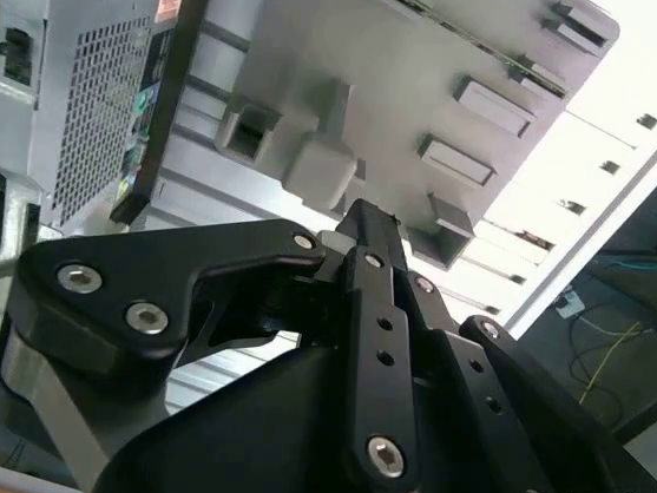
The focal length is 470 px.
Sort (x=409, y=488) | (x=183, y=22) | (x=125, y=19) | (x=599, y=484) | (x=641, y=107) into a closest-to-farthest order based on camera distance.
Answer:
(x=409, y=488) → (x=599, y=484) → (x=125, y=19) → (x=183, y=22) → (x=641, y=107)

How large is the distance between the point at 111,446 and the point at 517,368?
0.285 feet

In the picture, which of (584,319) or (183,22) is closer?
(183,22)

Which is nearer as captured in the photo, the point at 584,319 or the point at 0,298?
the point at 0,298

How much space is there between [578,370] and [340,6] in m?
1.61

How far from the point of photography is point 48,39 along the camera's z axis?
175 mm

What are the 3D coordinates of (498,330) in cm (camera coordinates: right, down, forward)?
(4.5, 2.3, 12.3)

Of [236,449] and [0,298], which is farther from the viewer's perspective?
[0,298]

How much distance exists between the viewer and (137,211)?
0.36m

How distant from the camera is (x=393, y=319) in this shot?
10.0cm

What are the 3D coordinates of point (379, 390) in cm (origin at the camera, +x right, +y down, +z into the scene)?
(0.8, 2.4, 7.6)

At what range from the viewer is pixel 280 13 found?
310mm

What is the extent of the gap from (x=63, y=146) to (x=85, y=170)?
0.04 m

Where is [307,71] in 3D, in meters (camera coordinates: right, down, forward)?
(-0.015, -0.122, 0.328)

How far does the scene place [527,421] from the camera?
0.10m

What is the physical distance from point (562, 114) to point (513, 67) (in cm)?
5.7

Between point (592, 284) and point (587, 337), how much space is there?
23.8cm

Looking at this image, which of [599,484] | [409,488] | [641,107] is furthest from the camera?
[641,107]

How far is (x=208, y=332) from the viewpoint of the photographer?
10.7 cm

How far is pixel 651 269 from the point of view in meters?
1.28

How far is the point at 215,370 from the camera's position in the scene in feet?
1.60

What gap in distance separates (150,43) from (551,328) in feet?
4.85

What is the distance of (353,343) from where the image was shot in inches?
3.38
